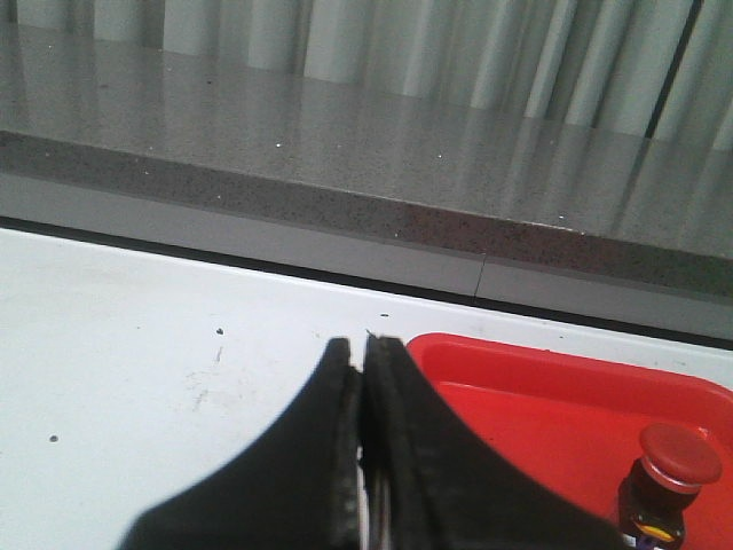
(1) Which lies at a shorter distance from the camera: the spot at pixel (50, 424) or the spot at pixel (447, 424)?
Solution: the spot at pixel (447, 424)
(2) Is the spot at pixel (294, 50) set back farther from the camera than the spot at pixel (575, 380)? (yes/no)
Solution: yes
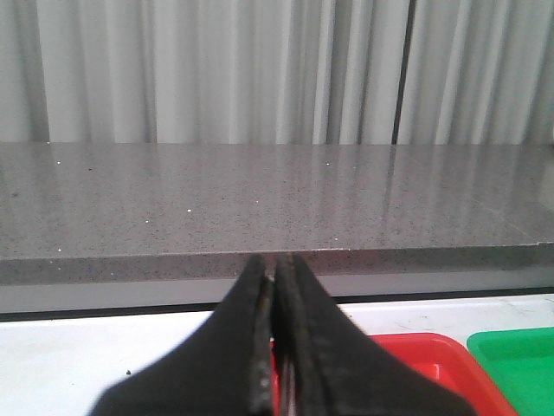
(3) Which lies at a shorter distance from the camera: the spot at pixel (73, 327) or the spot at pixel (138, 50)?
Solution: the spot at pixel (73, 327)
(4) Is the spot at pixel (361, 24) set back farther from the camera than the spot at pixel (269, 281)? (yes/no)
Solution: yes
